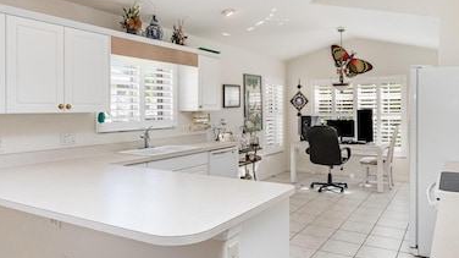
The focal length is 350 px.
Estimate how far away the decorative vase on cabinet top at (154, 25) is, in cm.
374.6
